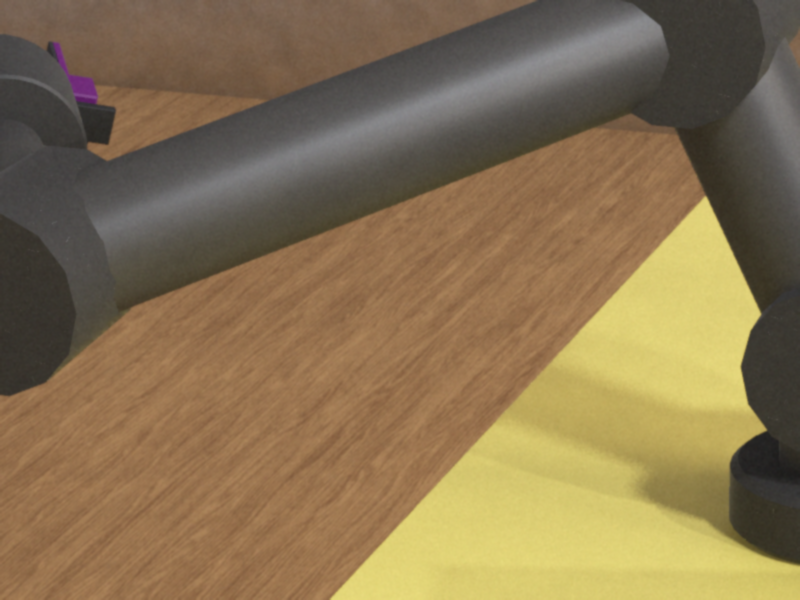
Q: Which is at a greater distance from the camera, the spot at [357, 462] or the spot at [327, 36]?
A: spot at [327, 36]
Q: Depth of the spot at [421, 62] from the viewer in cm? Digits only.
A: 151
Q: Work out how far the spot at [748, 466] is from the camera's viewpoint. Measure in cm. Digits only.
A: 162
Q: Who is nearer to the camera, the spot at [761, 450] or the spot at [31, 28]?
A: spot at [761, 450]
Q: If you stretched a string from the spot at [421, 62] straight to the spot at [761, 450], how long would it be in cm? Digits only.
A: 28
